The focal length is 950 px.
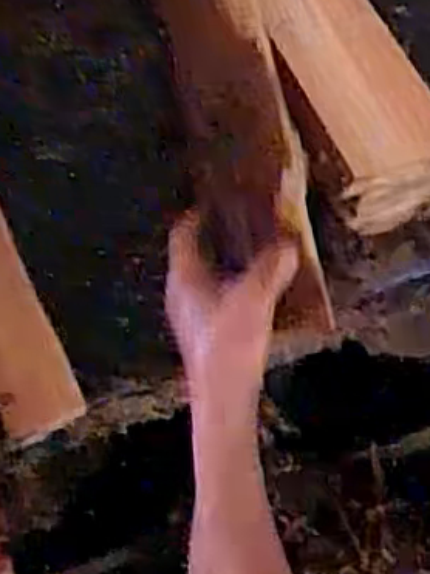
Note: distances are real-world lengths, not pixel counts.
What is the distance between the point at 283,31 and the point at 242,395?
0.360 meters

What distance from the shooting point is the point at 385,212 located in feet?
2.405

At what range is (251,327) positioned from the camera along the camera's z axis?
0.609m

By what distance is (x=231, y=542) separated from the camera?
0.557 m

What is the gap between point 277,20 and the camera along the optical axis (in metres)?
0.811

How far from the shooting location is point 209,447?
0.580 m

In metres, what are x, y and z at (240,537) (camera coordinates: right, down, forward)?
(0.015, 0.150, 0.558)

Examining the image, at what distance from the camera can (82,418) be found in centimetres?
69.2

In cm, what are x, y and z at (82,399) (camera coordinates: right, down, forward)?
(-9.5, 8.1, 67.5)

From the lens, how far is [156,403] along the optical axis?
2.356 ft

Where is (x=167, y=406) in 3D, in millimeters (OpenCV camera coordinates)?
(-36, 92, 724)

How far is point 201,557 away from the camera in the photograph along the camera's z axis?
1.816 feet

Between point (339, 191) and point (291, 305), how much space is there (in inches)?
4.89

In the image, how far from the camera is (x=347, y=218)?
29.30 inches
